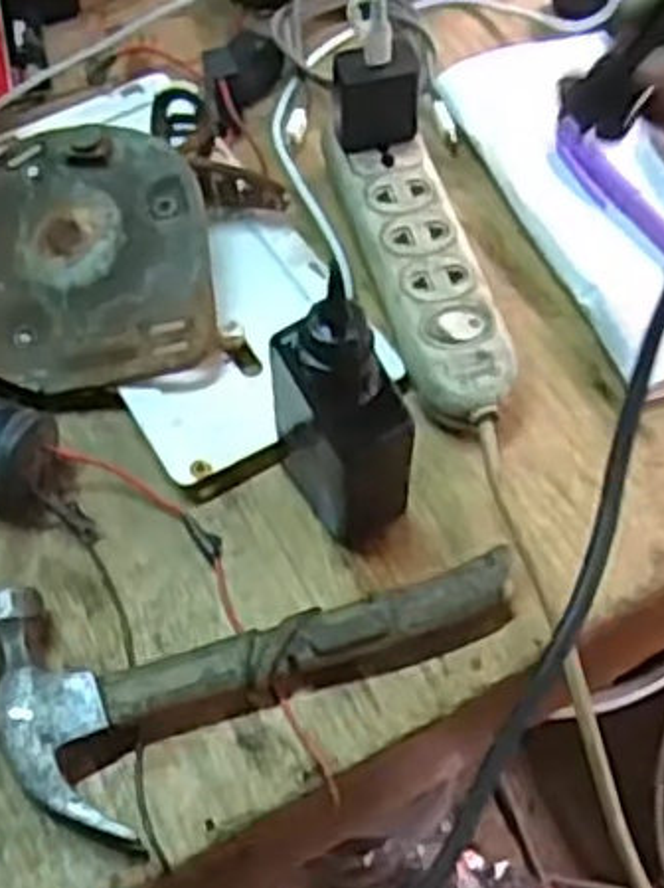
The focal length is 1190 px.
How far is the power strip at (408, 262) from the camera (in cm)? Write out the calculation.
Edges: (331, 131), (456, 428)
True size ≈ 14.7 cm
Apparent size = √((456 - 331)² + (428 - 131)²) = 322 px
Depth = focal length · true size / apparent size = 1190 · 14.7 / 322 = 54.3 cm
